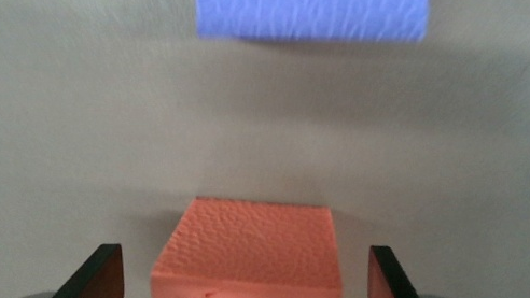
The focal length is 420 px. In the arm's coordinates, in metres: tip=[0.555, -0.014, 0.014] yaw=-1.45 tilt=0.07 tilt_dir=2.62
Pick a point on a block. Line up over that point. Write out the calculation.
Block: pixel (248, 285)
Spot straight below the gripper: (245, 269)
Gap right in the image ≈ 0.005 m
Gap up in the image ≈ 0.019 m (as if seen from straight overhead; perspective puts the point's pixel below the landing spot)
Image right, in the arm's axes = (cos(yaw), sin(yaw)) = (cos(-1.45), sin(-1.45)) = (0.121, -0.993)
Image up, in the arm's axes = (-sin(yaw), cos(yaw)) = (0.993, 0.121)
Move = gap right × image right + gap up × image up = 0.005 × (0.121, -0.993) + 0.019 × (0.993, 0.121) = (0.019, -0.003) m
Goal = tip + move = (0.555, -0.014) + (0.019, -0.003) = (0.574, -0.017) m
Distance to move = √(0.019² + (-0.003)²) = 0.019 m
Lined up before moving (within 0.02 m)? 0.019 < 0.02, so yes
